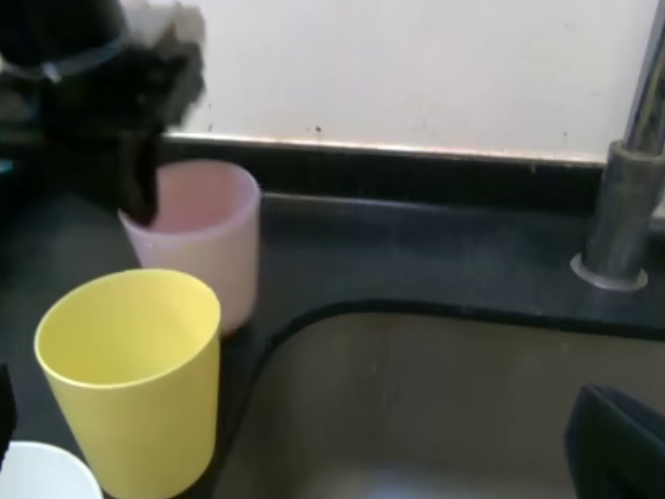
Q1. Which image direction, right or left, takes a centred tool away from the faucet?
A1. left

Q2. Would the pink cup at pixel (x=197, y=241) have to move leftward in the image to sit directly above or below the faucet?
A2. no

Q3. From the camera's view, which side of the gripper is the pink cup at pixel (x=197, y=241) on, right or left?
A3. left

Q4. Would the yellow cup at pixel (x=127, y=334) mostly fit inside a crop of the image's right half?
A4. no

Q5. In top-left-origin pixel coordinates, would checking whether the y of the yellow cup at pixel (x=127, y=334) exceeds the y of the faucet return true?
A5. yes

